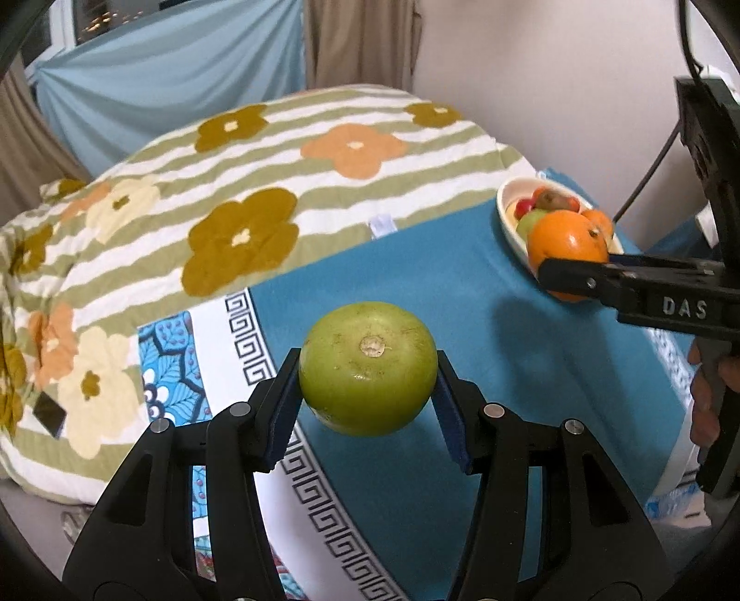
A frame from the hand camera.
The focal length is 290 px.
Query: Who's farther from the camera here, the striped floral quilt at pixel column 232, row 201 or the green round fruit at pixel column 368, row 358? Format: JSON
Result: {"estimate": "striped floral quilt"}
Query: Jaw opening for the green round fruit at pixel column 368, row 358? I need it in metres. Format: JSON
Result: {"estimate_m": 0.047}
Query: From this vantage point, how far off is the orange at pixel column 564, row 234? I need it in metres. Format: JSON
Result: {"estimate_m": 0.135}
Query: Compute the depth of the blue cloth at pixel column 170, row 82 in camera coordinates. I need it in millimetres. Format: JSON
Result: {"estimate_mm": 778}
